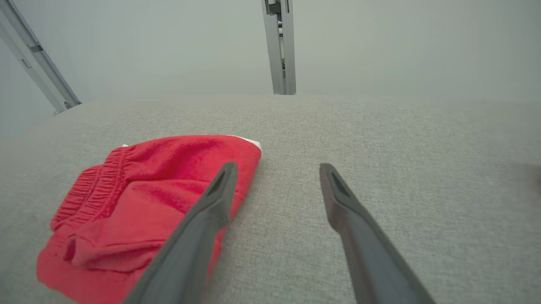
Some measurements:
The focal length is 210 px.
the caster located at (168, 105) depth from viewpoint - not in the image
